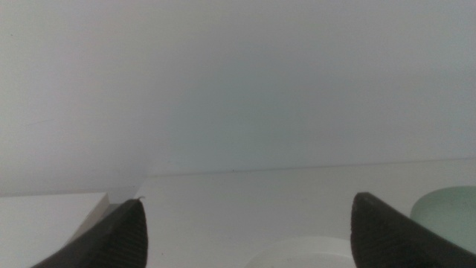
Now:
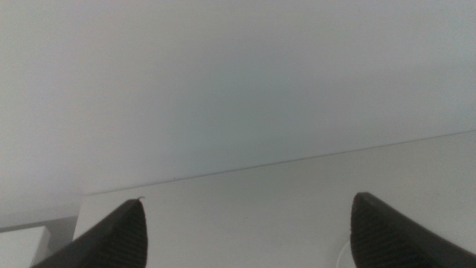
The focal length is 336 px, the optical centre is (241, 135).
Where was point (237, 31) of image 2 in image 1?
[303, 13]
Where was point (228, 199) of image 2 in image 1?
[280, 184]
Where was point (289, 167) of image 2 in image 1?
[346, 167]
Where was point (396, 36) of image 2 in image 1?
[455, 32]
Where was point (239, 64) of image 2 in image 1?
[301, 45]
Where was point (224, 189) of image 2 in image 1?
[276, 177]
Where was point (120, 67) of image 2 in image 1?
[198, 38]
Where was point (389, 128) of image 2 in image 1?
[456, 138]
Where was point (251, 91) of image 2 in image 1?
[310, 76]
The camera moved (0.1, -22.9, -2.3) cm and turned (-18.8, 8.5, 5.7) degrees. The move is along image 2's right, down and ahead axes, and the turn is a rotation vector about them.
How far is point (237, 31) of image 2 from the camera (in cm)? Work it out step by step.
Match in image 1: (303, 13)
Lens distortion: small
With the camera's turn undone = (303, 13) rotated by (18.8, -8.5, -5.7) degrees = (239, -136)
Shift in y = -136 - 31 = -167 px
Pixels from centre = -136 - 135 = -271 px
Depth = (focal length * move down - pixels from centre * move ahead) / shift = (336 * (-22.9) - (-271) * (-2.3)) / (-167) = (-7694.4 - 623.3) / (-167) = -8317.7 / (-167) = 49.8 cm
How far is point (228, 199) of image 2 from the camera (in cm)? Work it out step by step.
Match in image 1: (280, 184)
Lens distortion: small
With the camera's turn undone = (280, 184) rotated by (18.8, -8.5, -5.7) degrees = (229, 71)
Shift in y = 71 - 199 = -128 px
Pixels from centre = 71 - 135 = -64 px
Depth = (focal length * move down - pixels from centre * move ahead) / shift = (336 * (-22.9) - (-64) * (-2.3)) / (-128) = (-7694.4 - 147.2) / (-128) = -7841.6 / (-128) = 61.3 cm
